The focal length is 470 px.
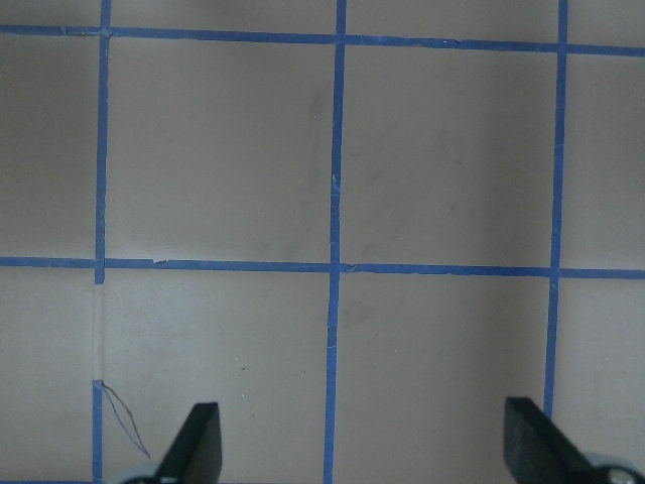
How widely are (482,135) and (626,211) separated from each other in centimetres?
17.8

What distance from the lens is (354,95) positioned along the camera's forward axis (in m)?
0.491

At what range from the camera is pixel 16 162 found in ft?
1.578

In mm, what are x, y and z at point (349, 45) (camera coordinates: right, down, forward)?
(27, -207, 488)

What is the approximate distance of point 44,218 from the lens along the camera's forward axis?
48.4 centimetres

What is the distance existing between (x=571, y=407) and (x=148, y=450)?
46.2 cm

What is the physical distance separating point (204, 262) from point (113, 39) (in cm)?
24.7

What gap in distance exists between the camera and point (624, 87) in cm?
49.8

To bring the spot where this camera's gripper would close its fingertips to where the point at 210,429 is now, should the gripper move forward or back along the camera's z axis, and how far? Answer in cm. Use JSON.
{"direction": "back", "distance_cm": 2.6}

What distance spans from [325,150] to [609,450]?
0.455 m

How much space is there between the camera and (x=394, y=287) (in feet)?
1.644

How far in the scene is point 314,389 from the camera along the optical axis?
19.81 inches

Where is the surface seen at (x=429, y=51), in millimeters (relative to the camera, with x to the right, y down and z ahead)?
(111, -201, 491)

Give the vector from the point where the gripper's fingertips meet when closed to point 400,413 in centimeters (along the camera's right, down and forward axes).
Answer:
(7.1, 12.7, 34.7)

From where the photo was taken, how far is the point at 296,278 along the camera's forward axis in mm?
497

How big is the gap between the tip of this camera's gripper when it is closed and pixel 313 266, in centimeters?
34.0

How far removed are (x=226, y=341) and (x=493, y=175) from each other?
33.5cm

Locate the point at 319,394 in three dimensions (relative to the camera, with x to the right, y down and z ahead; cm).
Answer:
(-0.4, 16.2, 50.4)

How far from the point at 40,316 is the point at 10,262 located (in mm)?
63

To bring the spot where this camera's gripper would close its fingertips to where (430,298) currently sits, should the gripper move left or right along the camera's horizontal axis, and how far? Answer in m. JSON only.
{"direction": "right", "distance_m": 0.103}

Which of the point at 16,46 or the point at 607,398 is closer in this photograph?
the point at 16,46

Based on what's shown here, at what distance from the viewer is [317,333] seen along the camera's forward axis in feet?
1.643

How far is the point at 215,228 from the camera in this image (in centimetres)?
49.2
